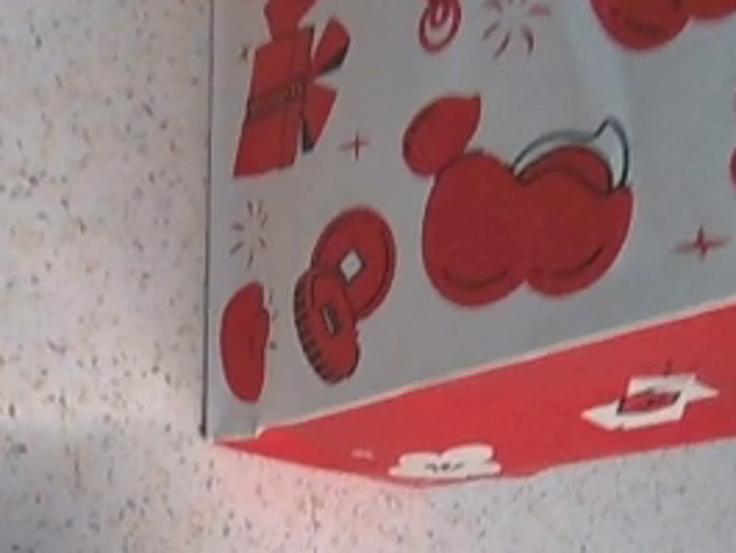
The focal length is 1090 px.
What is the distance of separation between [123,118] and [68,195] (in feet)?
0.134

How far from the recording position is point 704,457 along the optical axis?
23.49 inches

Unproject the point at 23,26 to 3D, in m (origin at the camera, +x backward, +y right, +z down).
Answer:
(-0.353, -0.113, -0.082)

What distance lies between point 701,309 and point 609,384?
5.6 cm

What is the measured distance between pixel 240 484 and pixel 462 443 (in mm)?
77

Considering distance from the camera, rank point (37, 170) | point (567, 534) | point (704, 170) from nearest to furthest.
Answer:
point (704, 170), point (37, 170), point (567, 534)

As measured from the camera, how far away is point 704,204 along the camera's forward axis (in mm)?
243

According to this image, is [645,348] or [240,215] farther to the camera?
[240,215]

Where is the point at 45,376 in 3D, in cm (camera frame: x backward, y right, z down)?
(-31.9, -9.8, 3.0)

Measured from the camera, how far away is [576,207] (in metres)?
0.269

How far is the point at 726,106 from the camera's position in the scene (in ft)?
0.806

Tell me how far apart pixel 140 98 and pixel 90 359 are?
0.330 ft

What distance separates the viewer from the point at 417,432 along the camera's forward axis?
33.1 centimetres

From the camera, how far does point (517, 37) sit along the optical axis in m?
0.292

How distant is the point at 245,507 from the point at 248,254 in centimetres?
8.5

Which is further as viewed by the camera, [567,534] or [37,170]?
[567,534]

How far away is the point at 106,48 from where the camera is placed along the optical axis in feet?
1.234

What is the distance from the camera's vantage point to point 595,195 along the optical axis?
26.5cm

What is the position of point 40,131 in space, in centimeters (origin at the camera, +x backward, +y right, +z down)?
(-34.5, -10.6, -4.7)

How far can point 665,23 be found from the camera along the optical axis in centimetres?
26.1

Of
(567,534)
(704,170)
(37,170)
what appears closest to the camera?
(704,170)

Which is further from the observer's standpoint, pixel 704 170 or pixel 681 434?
pixel 681 434

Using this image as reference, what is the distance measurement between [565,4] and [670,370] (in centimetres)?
9.4
